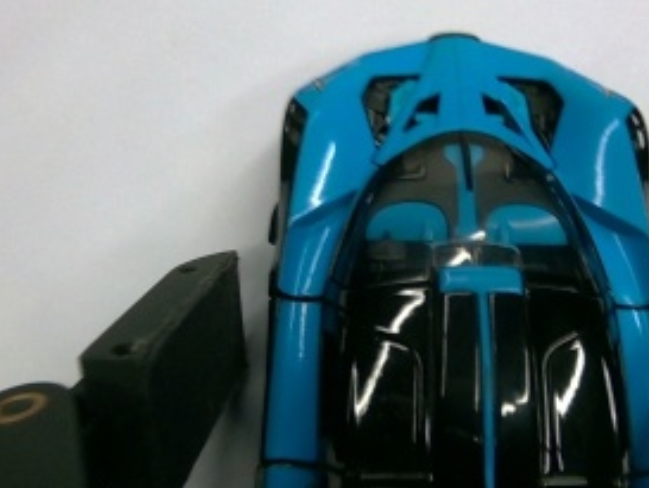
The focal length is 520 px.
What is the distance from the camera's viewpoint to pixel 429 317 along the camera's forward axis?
71 millimetres

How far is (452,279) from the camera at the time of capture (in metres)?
0.071

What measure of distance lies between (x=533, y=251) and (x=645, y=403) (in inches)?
1.02

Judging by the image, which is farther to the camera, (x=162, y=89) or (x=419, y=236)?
(x=162, y=89)

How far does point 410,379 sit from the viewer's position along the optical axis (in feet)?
0.228

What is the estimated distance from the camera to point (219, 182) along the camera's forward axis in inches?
4.91

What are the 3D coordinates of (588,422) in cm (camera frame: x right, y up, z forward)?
(3.6, -2.4, 6.6)

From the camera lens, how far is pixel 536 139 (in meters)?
0.078

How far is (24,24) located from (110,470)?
13.1 cm

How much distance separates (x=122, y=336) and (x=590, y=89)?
0.079 m

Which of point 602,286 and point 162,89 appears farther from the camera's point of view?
point 162,89

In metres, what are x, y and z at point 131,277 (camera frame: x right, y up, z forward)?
(-0.042, -0.007, 0.119)

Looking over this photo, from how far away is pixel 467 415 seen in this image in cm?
6.5

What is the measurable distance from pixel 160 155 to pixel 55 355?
5.0 cm

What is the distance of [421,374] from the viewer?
0.069 m

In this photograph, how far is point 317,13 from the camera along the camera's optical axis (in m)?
0.140

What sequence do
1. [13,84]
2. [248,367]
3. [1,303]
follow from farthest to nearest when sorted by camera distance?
1. [13,84]
2. [1,303]
3. [248,367]

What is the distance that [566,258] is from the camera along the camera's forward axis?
0.237ft

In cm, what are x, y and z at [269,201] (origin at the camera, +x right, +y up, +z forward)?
(-1.2, 1.0, 12.1)

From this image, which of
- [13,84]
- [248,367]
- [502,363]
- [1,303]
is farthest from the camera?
[13,84]

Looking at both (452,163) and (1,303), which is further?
(1,303)

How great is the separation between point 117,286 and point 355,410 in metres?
0.070
